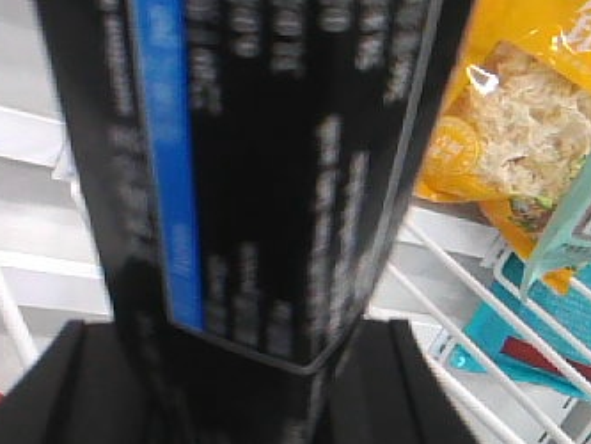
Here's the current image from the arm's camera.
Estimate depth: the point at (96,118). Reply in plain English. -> In this image, the depth of the point at (96,118) is roughly 2.6 inches.
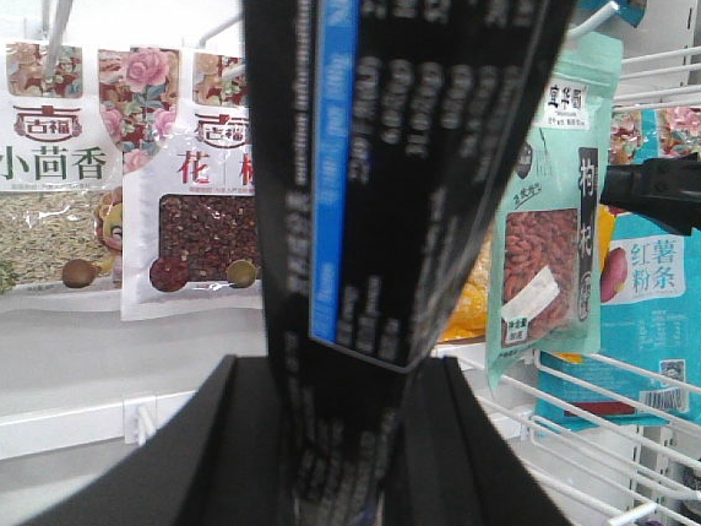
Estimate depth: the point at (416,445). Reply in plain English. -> In this image, the depth of the point at (416,445) is roughly 3.5 inches.
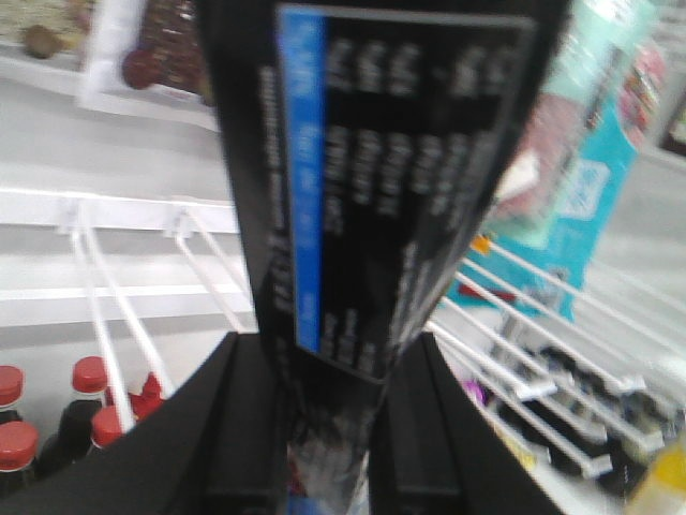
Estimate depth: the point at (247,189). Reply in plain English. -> In this image, the depth of the point at (247,189) is roughly 2.6 inches.
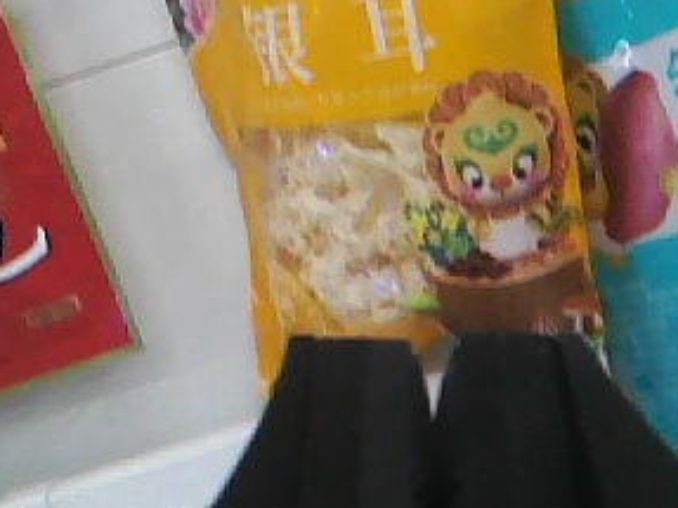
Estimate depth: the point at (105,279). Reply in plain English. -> In this image, the depth of the point at (105,279) is roughly 21.3 inches.
